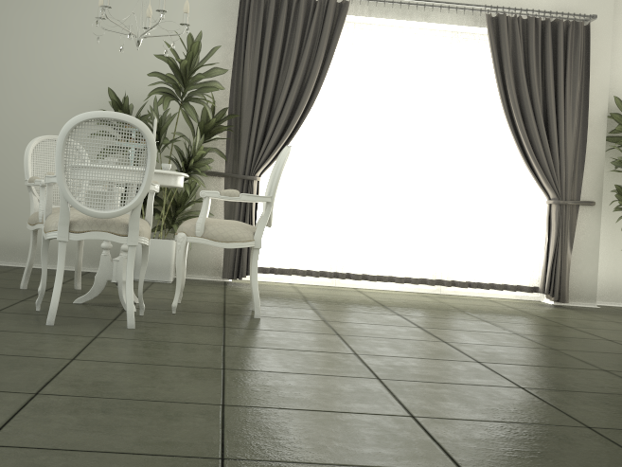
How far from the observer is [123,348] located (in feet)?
11.8

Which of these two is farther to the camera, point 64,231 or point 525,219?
point 525,219

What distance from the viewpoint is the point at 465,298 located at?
767cm

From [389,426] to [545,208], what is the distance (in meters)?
5.59

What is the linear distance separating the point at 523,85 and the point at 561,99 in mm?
372

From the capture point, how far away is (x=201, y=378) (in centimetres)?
309

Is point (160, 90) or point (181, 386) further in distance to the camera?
point (160, 90)

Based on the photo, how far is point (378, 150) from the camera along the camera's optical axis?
761 cm

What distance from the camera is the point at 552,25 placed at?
7.60 m

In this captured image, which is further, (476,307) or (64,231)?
(476,307)

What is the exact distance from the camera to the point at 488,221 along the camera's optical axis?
771 centimetres

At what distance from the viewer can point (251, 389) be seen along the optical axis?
2.97 meters

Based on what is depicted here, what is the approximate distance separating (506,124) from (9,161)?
4510 mm

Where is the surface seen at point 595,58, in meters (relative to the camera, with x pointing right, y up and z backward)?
(2.66, 1.64, -7.82)

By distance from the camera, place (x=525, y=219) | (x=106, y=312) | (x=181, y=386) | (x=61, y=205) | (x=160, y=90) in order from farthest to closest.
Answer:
1. (x=525, y=219)
2. (x=160, y=90)
3. (x=106, y=312)
4. (x=61, y=205)
5. (x=181, y=386)

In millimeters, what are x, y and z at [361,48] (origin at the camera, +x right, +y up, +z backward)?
(456, 1675, -7513)

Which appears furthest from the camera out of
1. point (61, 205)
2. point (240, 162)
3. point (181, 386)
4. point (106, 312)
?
point (240, 162)

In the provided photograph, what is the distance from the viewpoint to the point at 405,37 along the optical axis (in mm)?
7571

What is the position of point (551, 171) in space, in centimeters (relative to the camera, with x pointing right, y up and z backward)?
(213, 55, -748)

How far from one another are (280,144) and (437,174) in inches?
59.0

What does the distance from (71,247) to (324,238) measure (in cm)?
226

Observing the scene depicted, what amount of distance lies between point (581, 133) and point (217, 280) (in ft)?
11.7

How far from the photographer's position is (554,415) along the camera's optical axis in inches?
117
